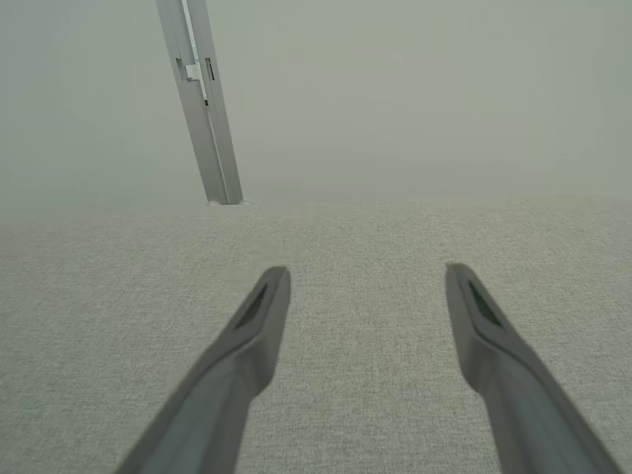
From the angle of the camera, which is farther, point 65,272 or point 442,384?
point 65,272

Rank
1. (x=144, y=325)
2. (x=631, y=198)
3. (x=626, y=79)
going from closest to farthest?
1. (x=144, y=325)
2. (x=626, y=79)
3. (x=631, y=198)

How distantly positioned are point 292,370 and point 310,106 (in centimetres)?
56.0

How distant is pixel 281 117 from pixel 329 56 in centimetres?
13.4

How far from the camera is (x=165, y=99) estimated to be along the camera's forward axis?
722mm

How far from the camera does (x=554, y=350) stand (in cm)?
23.5

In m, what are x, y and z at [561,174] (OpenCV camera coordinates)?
(0.476, -0.122, 0.718)

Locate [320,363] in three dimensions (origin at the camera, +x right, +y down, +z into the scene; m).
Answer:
(0.003, 0.079, 0.242)

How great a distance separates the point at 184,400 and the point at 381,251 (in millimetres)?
290

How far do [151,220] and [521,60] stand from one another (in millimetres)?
623

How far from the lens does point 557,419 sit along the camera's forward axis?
6.0cm

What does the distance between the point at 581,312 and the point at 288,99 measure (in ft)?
1.900

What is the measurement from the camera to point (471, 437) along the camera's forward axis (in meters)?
0.193

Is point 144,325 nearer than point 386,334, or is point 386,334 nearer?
point 386,334

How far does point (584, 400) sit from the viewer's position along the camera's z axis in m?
0.204

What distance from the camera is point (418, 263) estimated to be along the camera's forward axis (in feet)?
1.073

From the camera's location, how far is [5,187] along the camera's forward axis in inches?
33.13

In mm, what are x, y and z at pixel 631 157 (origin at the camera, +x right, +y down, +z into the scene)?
(603, -153, 689)

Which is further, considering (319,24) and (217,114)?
(217,114)

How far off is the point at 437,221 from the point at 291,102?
41.3cm

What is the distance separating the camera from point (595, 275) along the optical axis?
0.978 ft

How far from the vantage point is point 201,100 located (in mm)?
717

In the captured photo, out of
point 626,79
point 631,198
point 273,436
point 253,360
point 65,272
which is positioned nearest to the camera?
point 253,360
